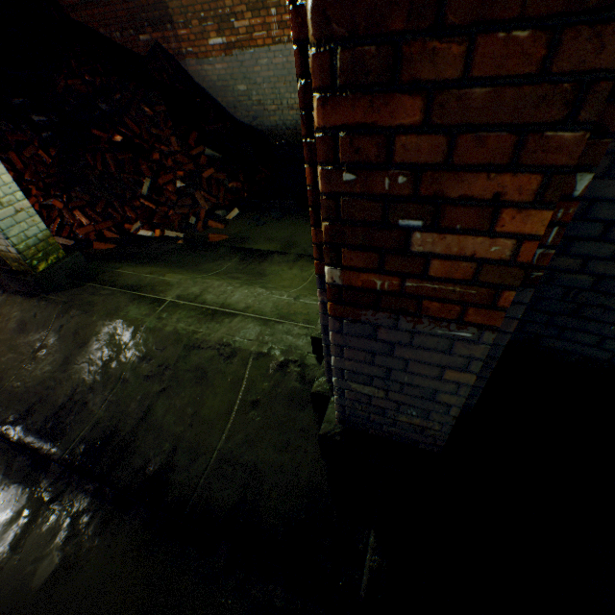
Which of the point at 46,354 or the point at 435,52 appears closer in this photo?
the point at 435,52

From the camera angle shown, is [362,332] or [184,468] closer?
[362,332]

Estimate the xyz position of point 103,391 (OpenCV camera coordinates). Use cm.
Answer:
(-195, 80, 294)

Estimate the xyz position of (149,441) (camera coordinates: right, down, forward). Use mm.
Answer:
(-1319, 1119, 2566)

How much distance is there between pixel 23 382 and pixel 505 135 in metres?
4.32

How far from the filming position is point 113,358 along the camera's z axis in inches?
122

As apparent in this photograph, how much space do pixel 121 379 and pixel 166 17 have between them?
6772 mm

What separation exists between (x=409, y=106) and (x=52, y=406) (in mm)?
3720

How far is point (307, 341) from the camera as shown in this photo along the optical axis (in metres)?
2.77

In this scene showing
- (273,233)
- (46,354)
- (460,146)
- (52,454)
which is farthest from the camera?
(273,233)

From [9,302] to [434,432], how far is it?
4882 mm

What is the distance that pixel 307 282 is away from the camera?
3855 millimetres

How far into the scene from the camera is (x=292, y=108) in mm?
6121

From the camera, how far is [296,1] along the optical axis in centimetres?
93

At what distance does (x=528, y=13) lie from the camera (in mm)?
611

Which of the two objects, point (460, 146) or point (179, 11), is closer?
point (460, 146)

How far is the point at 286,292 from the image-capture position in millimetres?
3309

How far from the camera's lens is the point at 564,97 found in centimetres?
67

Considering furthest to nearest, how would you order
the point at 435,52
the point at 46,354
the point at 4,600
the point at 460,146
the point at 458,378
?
1. the point at 46,354
2. the point at 4,600
3. the point at 458,378
4. the point at 460,146
5. the point at 435,52

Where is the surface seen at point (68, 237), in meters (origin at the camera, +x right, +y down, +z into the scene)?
(-4.21, -1.23, 5.42)

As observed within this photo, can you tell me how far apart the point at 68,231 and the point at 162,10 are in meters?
4.43

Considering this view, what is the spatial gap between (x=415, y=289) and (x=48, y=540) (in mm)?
3085

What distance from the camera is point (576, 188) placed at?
3.31 ft
